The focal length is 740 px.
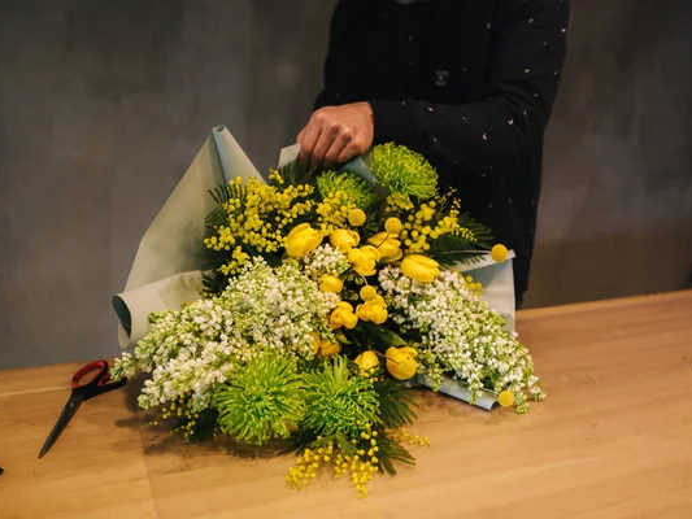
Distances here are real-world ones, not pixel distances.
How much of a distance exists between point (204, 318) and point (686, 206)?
239 centimetres

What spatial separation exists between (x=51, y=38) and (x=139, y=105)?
0.26m

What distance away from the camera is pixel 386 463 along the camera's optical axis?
908 millimetres

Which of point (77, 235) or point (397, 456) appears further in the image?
point (77, 235)

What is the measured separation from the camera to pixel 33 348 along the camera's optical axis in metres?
2.13

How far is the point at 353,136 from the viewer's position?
42.3 inches

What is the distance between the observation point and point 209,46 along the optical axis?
6.56 ft

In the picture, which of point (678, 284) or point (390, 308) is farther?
point (678, 284)

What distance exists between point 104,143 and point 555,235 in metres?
1.56

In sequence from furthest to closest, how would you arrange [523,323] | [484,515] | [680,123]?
1. [680,123]
2. [523,323]
3. [484,515]

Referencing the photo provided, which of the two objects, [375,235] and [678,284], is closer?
[375,235]

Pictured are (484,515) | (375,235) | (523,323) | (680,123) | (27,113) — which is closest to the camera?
(484,515)

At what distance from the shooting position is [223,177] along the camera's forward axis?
1051mm

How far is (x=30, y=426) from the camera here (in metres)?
0.97

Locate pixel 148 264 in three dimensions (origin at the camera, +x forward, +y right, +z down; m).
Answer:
(1.01, -0.27, 0.01)

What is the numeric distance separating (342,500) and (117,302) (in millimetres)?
374

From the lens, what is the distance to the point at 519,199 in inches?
62.6

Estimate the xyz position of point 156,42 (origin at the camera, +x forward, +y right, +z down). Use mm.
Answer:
(1947, -494, -567)

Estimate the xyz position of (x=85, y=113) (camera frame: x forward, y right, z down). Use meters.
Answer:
(1.95, -0.68, -0.38)

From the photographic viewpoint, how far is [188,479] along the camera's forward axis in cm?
89

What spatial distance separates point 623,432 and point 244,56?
1.46 m

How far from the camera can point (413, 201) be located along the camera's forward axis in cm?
109

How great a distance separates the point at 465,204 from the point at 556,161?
1.13 meters
